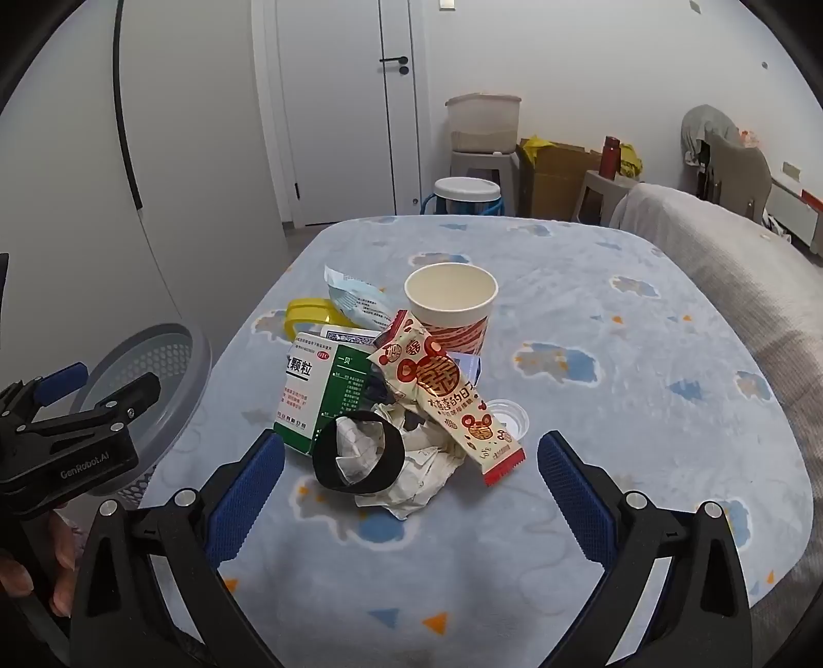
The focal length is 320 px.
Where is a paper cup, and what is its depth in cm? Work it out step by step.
Position in the image: (450, 295)
Endpoints: (404, 291), (488, 316)
Apparent size = sqrt((488 - 404)^2 + (316 - 291)^2) = 88 px
Real size: about 6.5 cm
Depth = focal length * real size / apparent size = 320 * 6.5 / 88 = 23.6 cm
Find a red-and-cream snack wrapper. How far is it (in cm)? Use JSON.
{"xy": [418, 369], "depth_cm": 20.3}
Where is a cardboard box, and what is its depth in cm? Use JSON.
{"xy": [553, 182], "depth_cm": 123.4}
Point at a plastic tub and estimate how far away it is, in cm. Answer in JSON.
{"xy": [484, 121], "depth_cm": 116.3}
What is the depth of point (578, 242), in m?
0.489
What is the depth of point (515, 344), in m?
0.299
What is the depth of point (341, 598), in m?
0.139
